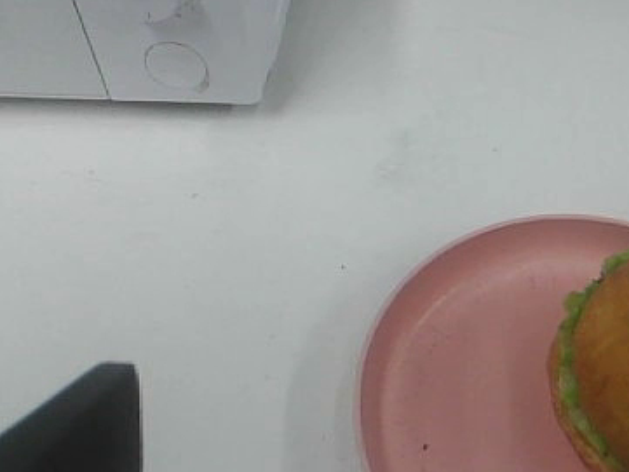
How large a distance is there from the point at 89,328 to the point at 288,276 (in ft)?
0.340

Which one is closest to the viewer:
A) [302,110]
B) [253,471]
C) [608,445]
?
[608,445]

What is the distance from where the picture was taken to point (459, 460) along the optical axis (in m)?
0.393

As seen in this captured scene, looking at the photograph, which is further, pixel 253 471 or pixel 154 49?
pixel 154 49

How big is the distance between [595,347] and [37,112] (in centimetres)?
38.5

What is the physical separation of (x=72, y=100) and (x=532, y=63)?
297mm

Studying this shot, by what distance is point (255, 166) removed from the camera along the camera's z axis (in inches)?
20.61

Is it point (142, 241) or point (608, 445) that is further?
point (142, 241)

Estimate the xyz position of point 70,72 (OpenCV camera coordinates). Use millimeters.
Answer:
(-143, -97, 531)

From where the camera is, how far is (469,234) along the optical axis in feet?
1.441

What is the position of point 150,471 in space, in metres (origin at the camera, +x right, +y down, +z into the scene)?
(-0.073, 0.107, 0.413)

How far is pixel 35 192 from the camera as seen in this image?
52.7 cm

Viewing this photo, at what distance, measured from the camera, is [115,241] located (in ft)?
1.635

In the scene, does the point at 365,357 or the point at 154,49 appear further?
the point at 154,49

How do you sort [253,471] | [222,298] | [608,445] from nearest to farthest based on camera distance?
[608,445] → [253,471] → [222,298]

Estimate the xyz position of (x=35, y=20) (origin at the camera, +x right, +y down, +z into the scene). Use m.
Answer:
(-0.154, -0.121, 0.503)

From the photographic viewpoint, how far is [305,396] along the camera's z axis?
42.7 cm

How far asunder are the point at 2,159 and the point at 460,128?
276 mm

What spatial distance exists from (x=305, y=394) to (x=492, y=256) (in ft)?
0.384

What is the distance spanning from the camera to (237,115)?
55.2 centimetres

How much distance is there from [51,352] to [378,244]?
17.6cm

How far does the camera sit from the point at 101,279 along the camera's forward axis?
18.99 inches

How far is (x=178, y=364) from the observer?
0.445 m
